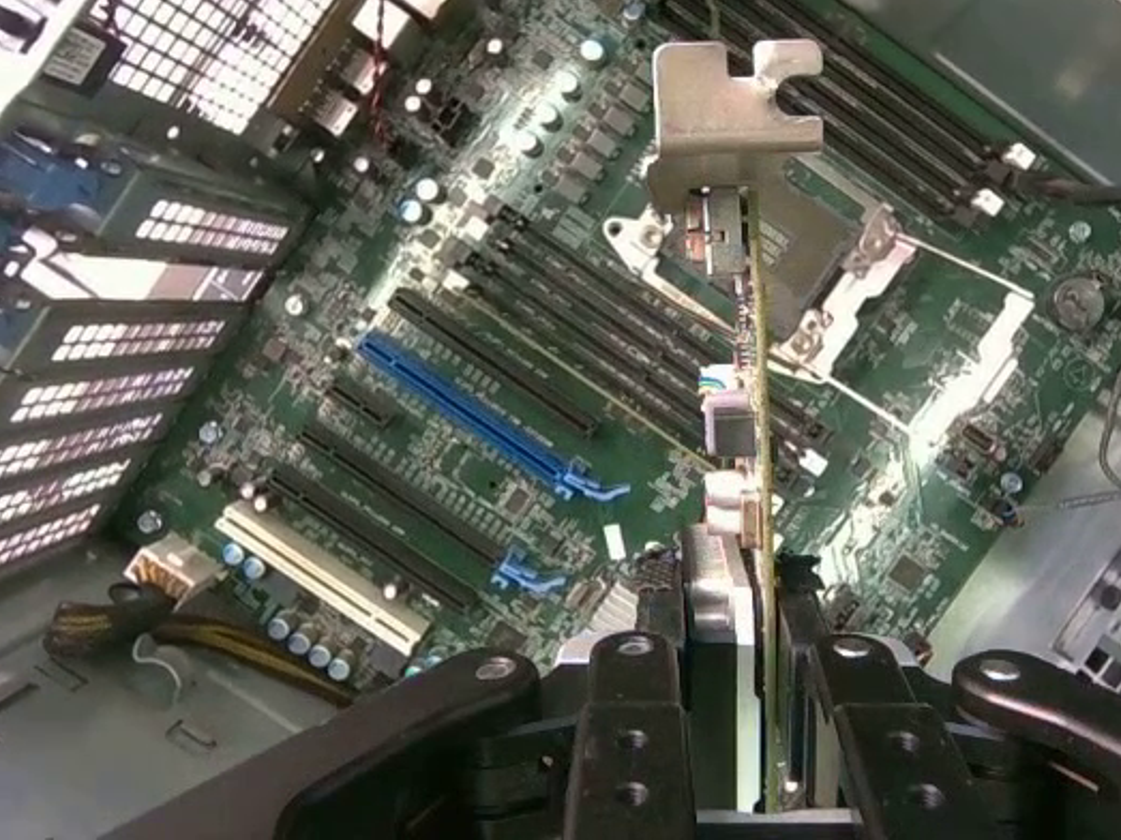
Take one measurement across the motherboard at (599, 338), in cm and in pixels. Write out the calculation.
True span ≈ 29.6 cm
Edge pixels: (309, 159), (972, 569)
Span in the image = √((972 - 309)² + (569 - 159)²) = 780 px
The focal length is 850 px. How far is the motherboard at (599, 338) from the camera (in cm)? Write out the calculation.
Depth = focal length · true span / span in the image = 850 · 29.6 / 780 = 32.3 cm
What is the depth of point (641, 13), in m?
0.312
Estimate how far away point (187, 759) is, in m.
0.256
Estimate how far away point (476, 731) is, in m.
0.095
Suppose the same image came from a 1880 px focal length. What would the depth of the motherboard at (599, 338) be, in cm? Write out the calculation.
Depth = focal length · true span / span in the image = 1880 · 29.6 / 780 = 71.3 cm
